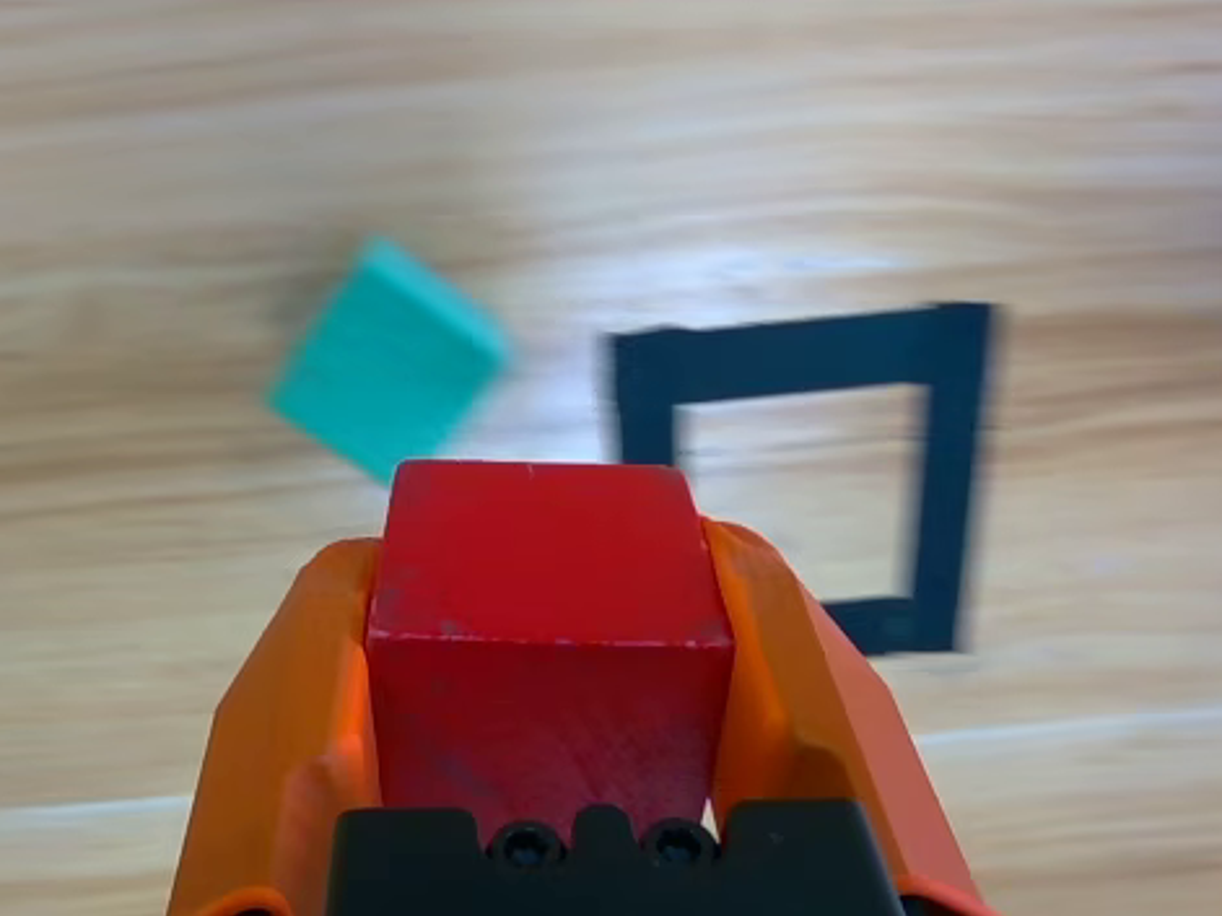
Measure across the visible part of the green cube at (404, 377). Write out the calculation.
Physical span: about 3.8 cm
Opposite edges: (317, 316), (464, 419)
Span in pixels = sqrt((464 - 317)^2 + (419 - 316)^2) = 179 px
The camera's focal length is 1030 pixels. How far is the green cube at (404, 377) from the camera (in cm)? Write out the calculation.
Depth = focal length * physical span / span in pixels = 1030 * 3.8 / 179 = 21.9 cm
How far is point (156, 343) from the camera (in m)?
0.259
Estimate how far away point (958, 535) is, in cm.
28.3
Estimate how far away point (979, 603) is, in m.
0.291
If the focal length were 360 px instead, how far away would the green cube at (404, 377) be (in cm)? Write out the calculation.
Depth = focal length * physical span / span in pixels = 360 * 3.8 / 179 = 7.6 cm
